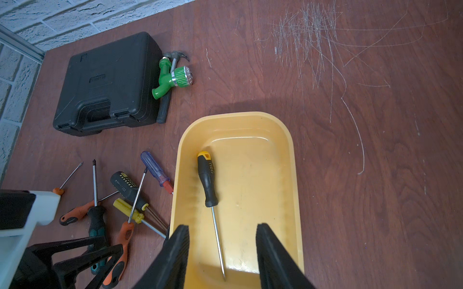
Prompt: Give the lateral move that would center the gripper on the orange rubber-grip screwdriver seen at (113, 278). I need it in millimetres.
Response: Left 195mm.

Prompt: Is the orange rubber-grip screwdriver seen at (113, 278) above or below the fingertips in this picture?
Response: Below.

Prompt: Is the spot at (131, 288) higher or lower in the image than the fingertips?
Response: Lower.

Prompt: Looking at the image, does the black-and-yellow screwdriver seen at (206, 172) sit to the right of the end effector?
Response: No.

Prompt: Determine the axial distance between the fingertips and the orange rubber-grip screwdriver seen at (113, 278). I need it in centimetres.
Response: Around 9.1cm.

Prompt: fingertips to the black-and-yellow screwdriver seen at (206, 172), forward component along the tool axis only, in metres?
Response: Around 0.159m.

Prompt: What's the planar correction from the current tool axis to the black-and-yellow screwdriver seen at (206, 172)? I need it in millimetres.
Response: Left 30mm; down 75mm.

